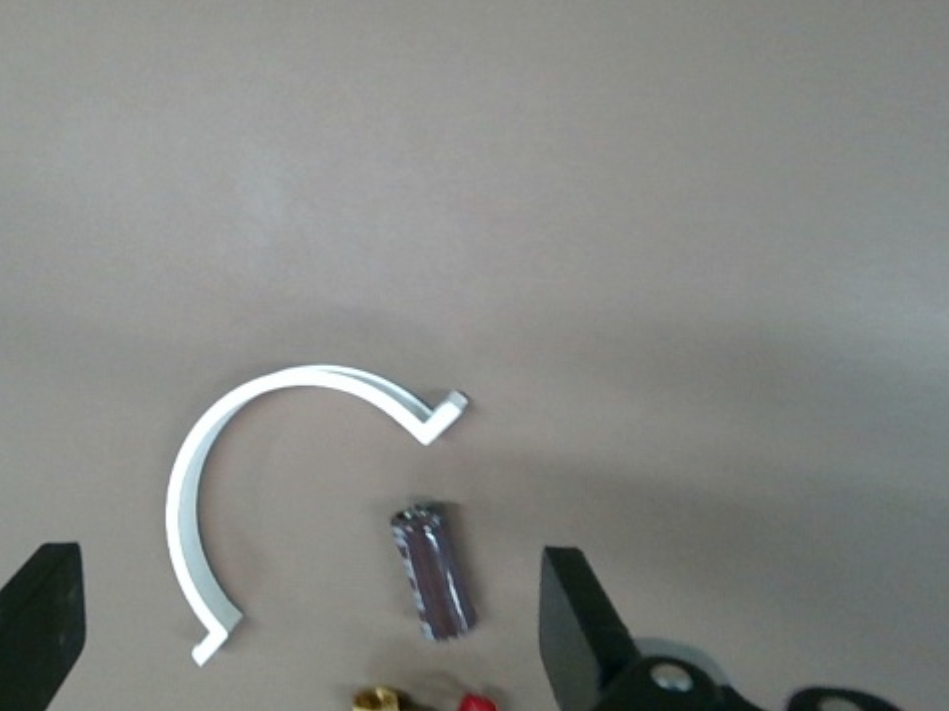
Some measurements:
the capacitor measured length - 6.6 centimeters
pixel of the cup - not in the image
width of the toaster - no toaster visible
